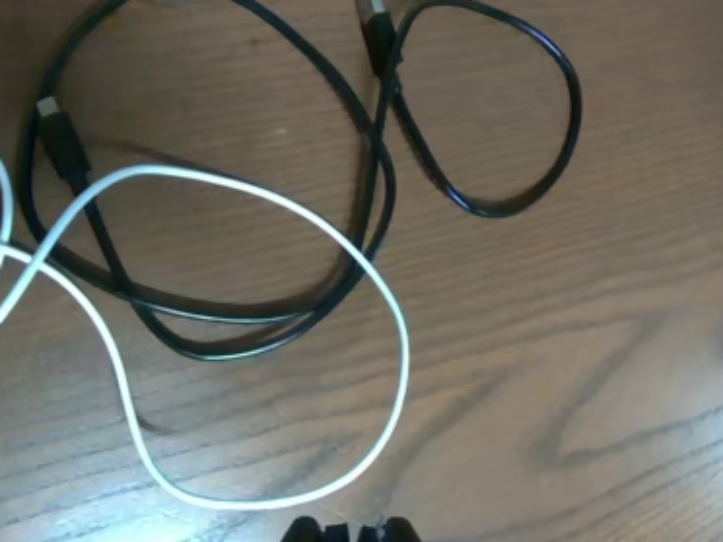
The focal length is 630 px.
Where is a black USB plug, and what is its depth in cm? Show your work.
Position in the image: (57, 133)
Edges: (42, 100), (79, 182)
Size in the image = √((79 − 42)² + (182 − 100)²) = 90 px
Physical size ≈ 2.9 cm
Depth = focal length × physical size ÷ size in the image = 630 × 2.9 ÷ 90 = 20.3 cm
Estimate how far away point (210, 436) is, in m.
0.242
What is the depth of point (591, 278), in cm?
31.9
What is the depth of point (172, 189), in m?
0.236
